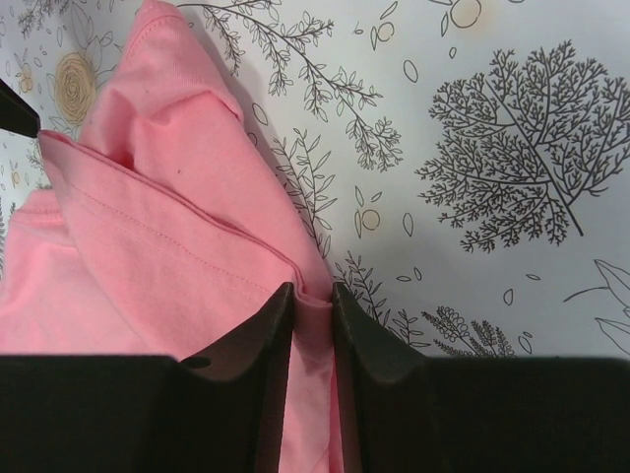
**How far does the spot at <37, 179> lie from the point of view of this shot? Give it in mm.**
250 millimeters or so.

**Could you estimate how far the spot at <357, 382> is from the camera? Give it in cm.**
Roughly 7.0 centimeters.

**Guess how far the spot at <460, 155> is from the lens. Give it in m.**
The depth is 0.124 meters.

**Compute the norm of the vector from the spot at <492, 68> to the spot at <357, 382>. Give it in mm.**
Estimated: 101 millimeters.

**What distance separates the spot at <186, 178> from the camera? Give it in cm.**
It's about 16.2 centimeters away.

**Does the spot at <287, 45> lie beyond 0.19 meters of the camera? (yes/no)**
no

